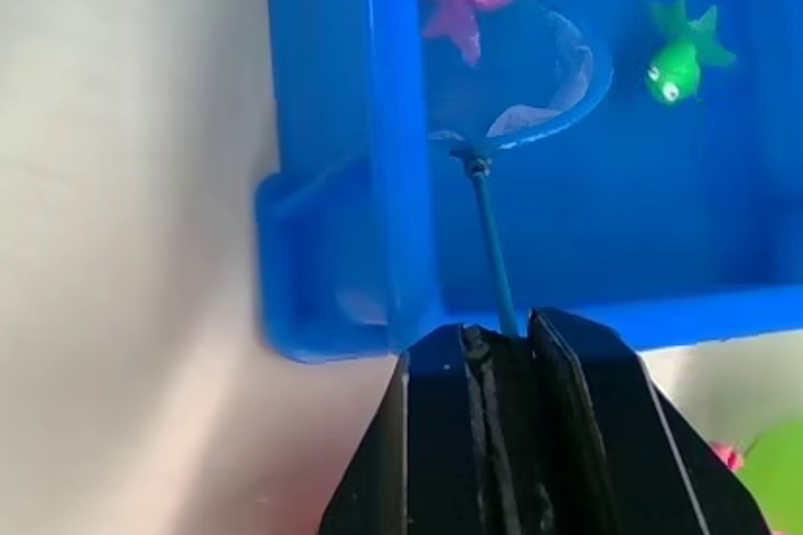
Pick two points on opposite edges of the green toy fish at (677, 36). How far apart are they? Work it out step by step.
True size ≈ 2.9 cm
Opposite edges: (665, 3), (697, 90)
Apparent size = √((697 - 665)² + (90 - 3)²) = 93 px
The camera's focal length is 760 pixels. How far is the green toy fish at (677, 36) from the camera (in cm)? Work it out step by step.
Depth = focal length · true size / apparent size = 760 · 2.9 / 93 = 23.7 cm
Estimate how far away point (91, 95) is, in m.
0.175
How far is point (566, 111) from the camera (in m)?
0.172
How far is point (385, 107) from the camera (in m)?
0.126
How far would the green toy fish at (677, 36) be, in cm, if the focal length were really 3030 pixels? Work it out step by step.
Depth = focal length · true size / apparent size = 3030 · 2.9 / 93 = 94.5 cm
